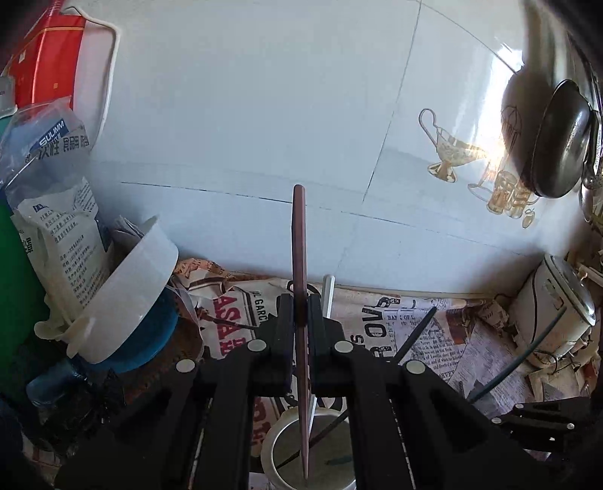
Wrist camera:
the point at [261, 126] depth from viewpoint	0.221 metres
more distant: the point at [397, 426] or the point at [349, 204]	the point at [349, 204]
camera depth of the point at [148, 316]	0.220 metres
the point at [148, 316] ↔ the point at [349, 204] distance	0.282 metres
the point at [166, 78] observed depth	0.173 metres
